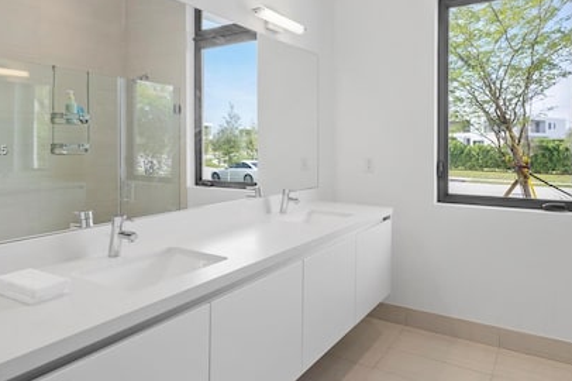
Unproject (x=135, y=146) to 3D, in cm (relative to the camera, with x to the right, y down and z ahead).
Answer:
(-60, -18, 171)

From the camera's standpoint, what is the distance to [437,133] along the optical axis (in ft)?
9.50

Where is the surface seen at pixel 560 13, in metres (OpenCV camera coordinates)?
(1.61, -1.04, 2.50)

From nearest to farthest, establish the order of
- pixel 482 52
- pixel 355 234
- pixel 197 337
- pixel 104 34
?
pixel 197 337, pixel 104 34, pixel 355 234, pixel 482 52

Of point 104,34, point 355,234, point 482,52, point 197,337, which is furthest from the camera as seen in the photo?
point 482,52

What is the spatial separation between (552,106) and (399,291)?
1504mm

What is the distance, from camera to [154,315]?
1133 mm

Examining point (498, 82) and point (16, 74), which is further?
point (498, 82)

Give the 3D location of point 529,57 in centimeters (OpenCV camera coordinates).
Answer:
(147, -81, 261)

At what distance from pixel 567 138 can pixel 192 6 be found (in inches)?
87.5

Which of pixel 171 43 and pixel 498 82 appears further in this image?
pixel 498 82

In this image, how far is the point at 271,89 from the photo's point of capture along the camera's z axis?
2.53 meters

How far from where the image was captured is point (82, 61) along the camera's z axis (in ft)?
4.85

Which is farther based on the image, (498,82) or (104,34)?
(498,82)

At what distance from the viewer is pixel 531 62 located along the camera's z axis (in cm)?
260

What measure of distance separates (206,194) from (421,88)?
1.63m

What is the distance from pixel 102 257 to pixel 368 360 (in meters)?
1.66

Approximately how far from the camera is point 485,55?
8.99 feet

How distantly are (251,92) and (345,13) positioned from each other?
120 centimetres

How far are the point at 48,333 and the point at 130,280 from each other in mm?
594

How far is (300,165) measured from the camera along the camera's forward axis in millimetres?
2843

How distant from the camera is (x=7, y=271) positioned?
1.31 m

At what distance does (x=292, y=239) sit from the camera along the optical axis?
1885 millimetres
